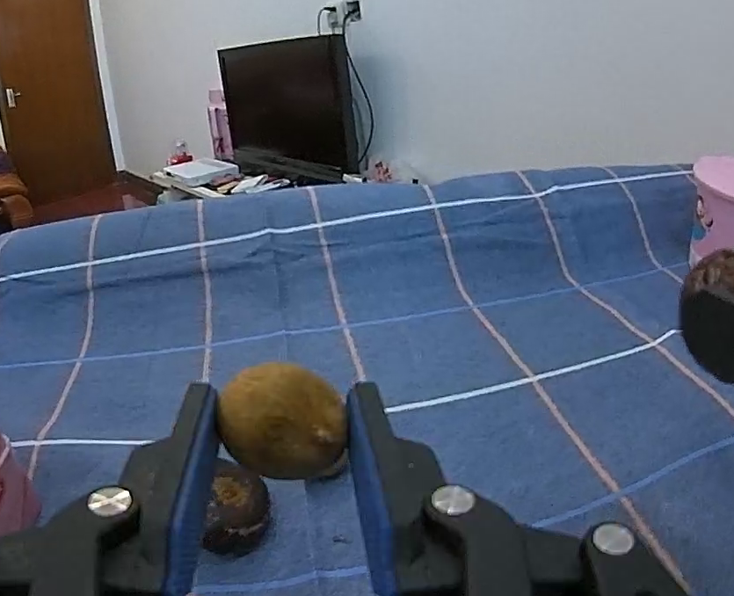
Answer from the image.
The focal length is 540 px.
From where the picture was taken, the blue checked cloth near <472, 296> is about 37.5 centimetres away.
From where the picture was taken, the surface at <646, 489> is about 20.4 centimetres away.
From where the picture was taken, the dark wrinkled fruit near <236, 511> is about 19.0 centimetres away.
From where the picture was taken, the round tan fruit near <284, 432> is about 10.6 centimetres away.
